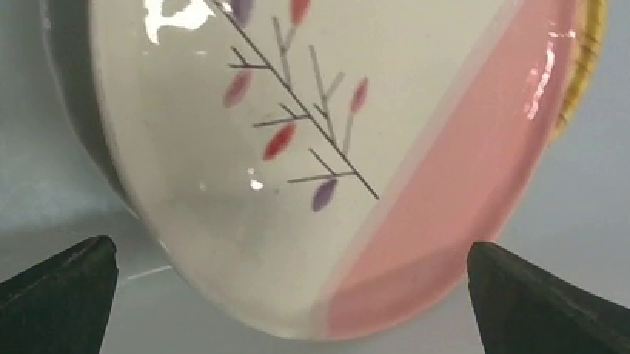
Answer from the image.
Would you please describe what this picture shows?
A glossy cream-and-pink dish decorated with a branch and small red, pink and purple leaves lies on a grey surface between two dark gripper fingers, with part of a yellow object behind it.
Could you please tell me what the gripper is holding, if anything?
Nothing appears to be held.
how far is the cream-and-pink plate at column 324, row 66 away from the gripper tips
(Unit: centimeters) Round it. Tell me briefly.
About 6 cm straight-line.
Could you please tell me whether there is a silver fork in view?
No, there is no silver fork in view.
